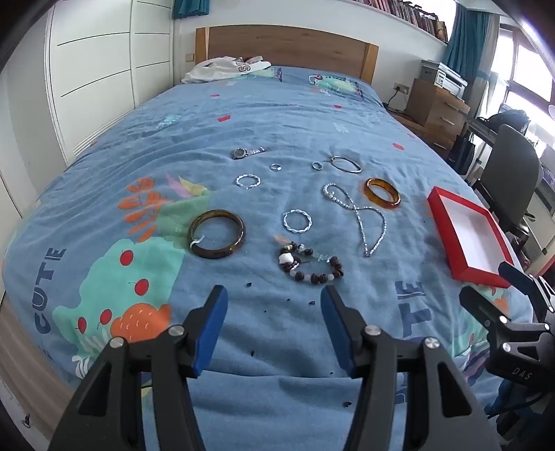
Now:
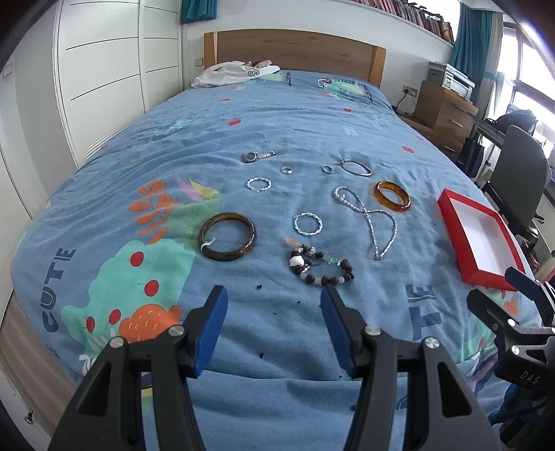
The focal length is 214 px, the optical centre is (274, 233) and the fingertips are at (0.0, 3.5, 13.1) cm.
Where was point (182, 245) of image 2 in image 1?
[171, 243]
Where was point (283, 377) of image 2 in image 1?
[274, 375]
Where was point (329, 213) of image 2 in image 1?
[318, 210]
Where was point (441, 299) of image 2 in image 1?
[431, 296]
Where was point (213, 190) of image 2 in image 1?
[202, 187]
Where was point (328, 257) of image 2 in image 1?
[317, 254]
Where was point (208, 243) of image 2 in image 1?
[197, 241]
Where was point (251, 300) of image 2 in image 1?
[241, 298]
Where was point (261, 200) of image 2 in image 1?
[250, 197]
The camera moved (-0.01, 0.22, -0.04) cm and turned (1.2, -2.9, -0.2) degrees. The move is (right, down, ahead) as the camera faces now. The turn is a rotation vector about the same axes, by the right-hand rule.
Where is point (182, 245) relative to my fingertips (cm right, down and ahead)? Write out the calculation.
Same point in image 1: (171, 243)
Lens distortion: small
Corrected for the turn = (171, 243) rotated by (-1.2, 2.9, 0.2) degrees = (184, 247)
Parallax in x = 184 - 182 = 2 px, too small to triangulate
Depth by eye: about 26.0 cm
Right of the camera: about -12.0 cm
Down from the camera: about 1.5 cm
From the fingertips = (right, down, depth) - fingertips = (-12.0, 1.5, 26.0) - (0.0, 3.5, 13.1) = (-12.0, -2.0, 12.9) cm
Between the fingers? no
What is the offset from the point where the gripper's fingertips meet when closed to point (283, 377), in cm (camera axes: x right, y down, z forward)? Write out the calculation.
Same point in image 1: (274, 375)
Lens distortion: too large to triangulate
Depth by eye: about 16.3 cm
Right of the camera: about 0.8 cm
Down from the camera: about 13.2 cm
From the fingertips = (right, down, depth) - fingertips = (0.8, 13.2, 16.3) - (0.0, 3.5, 13.1) = (0.8, 9.7, 3.2) cm
Between the fingers? no
